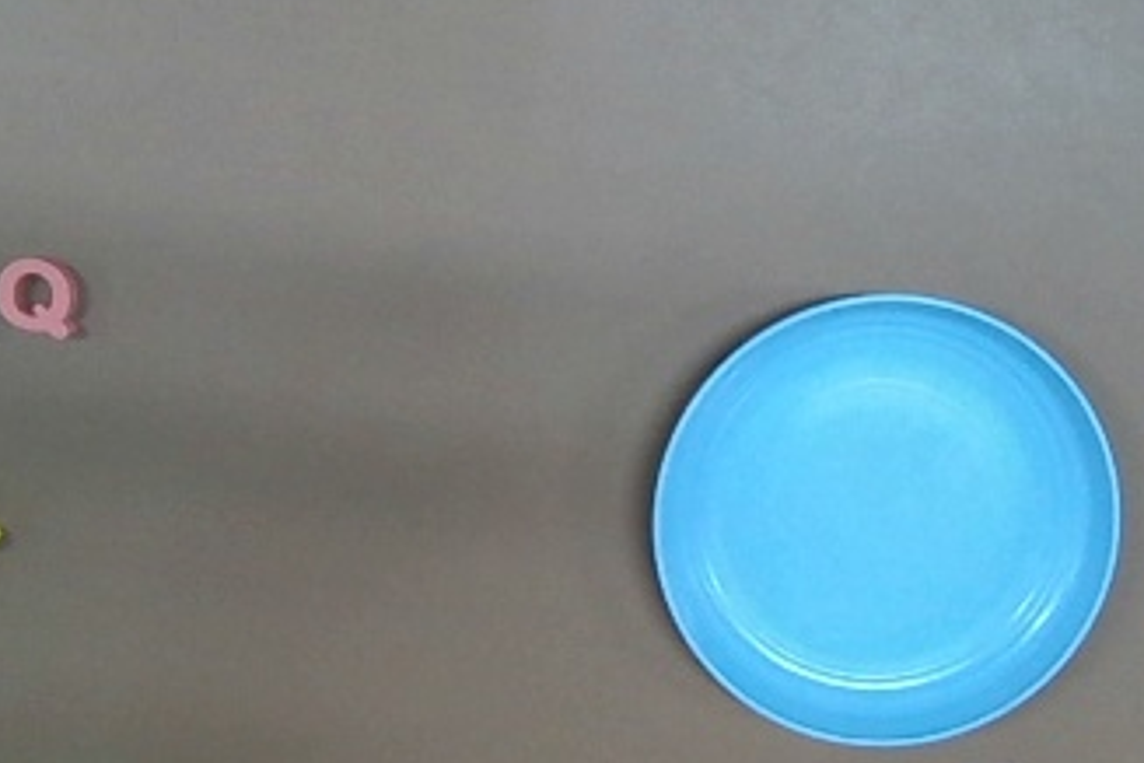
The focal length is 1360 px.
Prompt: Looking at the blue plate at (890, 477), how wide is it? Answer in a sentence.
Response: The blue plate at (890, 477) is approximately 19.6 centimeters in width.

Prompt: Range to the blue plate at (890, 477)? Answer in a sentence.
Response: The distance between the lens and the blue plate at (890, 477) is 58.9 centimeters.

